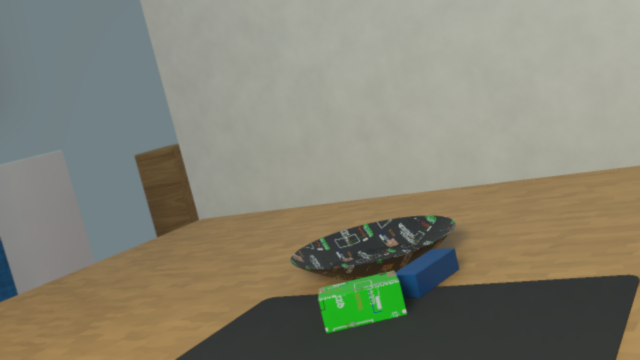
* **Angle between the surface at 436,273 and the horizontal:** 90 deg
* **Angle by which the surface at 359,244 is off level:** 32 deg
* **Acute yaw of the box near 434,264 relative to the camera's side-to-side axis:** 50 deg
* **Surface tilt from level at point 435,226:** 35 deg
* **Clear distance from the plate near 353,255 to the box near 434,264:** 0.008 metres
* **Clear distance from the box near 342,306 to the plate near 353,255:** 0.073 metres
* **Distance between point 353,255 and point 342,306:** 0.280 metres
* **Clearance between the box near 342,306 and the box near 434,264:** 0.013 metres
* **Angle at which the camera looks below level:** 7 deg
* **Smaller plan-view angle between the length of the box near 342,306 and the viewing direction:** 88 deg
